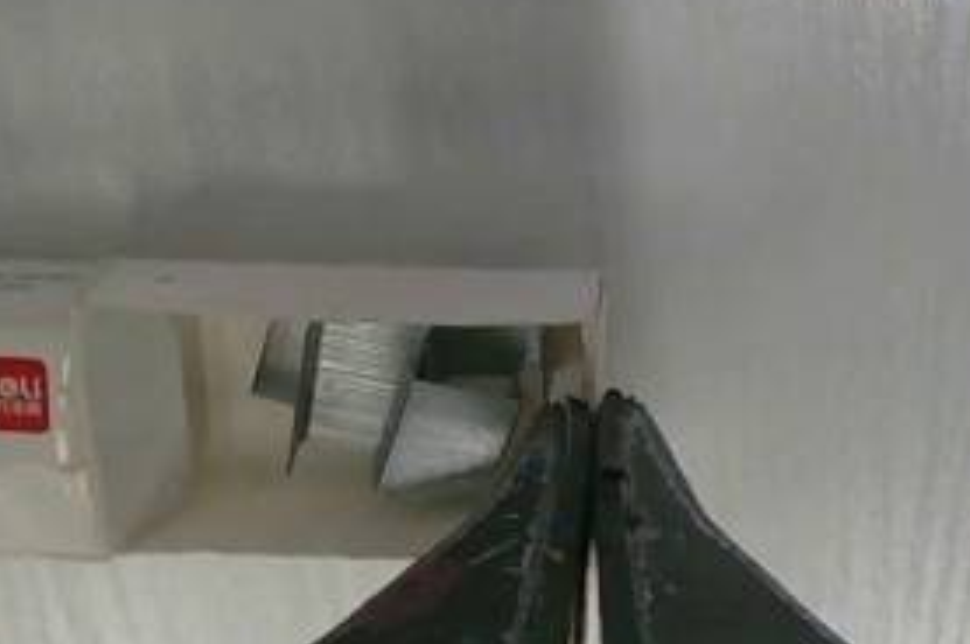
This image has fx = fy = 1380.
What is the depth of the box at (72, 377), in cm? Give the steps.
True span ≈ 3.1 cm
Endpoints: (68, 555), (76, 264)
Span in the image = sqrt((76 - 68)^2 + (555 - 264)^2) = 291 px
Depth = focal length * true span / span in the image = 1380 * 3.1 / 291 = 14.7 cm
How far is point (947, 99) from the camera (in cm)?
14.4
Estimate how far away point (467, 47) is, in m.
0.142
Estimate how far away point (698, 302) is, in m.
0.155
